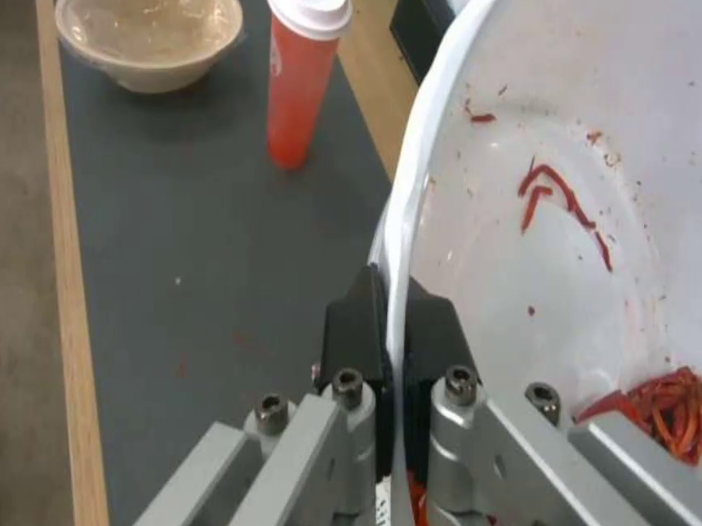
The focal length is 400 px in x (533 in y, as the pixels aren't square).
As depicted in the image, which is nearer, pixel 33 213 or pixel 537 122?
pixel 537 122

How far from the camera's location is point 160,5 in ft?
1.75

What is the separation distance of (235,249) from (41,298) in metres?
0.96

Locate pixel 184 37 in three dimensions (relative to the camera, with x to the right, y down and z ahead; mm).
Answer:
(-231, -235, 541)

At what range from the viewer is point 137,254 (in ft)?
1.42

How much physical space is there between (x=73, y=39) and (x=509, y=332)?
19.84 inches

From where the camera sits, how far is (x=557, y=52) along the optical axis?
0.548 feet

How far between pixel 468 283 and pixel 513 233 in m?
0.03

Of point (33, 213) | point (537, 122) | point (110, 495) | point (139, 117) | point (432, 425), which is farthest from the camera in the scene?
point (33, 213)

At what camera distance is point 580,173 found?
197 millimetres

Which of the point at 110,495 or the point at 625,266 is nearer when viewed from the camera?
the point at 625,266

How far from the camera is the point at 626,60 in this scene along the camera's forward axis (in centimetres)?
17.3

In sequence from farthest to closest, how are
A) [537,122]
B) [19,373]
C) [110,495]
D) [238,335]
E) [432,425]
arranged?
[19,373] > [238,335] > [110,495] > [537,122] > [432,425]

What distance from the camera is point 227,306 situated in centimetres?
44.4

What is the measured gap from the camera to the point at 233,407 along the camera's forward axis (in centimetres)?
40.6

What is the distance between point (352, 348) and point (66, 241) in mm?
433

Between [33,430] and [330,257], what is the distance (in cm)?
95.1

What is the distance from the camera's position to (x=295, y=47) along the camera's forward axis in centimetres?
41.0

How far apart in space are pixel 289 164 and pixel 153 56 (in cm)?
20.5

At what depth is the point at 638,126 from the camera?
0.19 m

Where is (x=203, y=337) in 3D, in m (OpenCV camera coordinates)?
(-0.157, 0.059, 0.423)

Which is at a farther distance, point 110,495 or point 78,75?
point 78,75

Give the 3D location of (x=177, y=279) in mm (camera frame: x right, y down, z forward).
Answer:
(-192, 13, 436)
